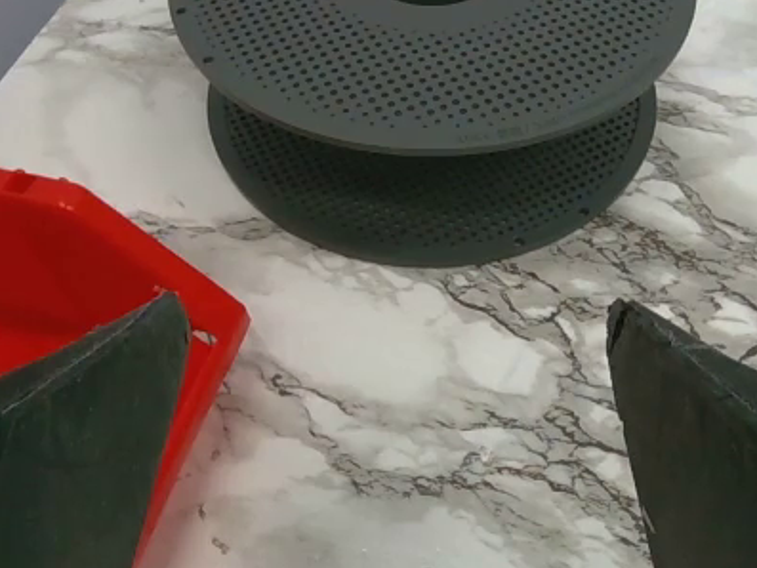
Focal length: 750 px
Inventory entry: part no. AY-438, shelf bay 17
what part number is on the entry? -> AY-438
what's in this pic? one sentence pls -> A gripper's two dark fingers over a white marble-patterned surface, with a dark grey perforated spool-like object at the top and a red object at the left.
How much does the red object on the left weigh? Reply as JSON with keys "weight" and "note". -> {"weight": null, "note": "can't tell from a photo"}
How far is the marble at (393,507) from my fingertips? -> 4.1 in
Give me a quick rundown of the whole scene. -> The view looks down on a white surface with grey-brown marble veining. A dark grey object with two round perforated discs sits at the top, and a bright red angular item is at the left edge. Two dark gripper fingers come in from the lower left and right, with nothing held between them.
